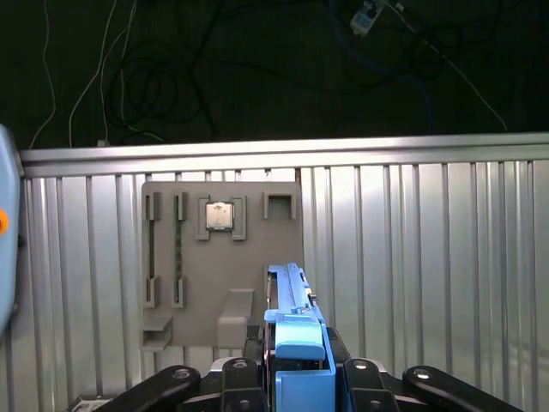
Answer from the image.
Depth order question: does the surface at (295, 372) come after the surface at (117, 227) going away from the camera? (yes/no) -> no
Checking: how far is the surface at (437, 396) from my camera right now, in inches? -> 3.8 in
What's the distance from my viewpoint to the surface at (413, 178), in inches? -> 18.1 in
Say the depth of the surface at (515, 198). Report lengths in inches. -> 18.2 in
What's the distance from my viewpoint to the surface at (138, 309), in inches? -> 18.0 in
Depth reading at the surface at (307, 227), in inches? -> 18.1 in
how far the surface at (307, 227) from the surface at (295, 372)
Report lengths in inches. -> 13.7 in
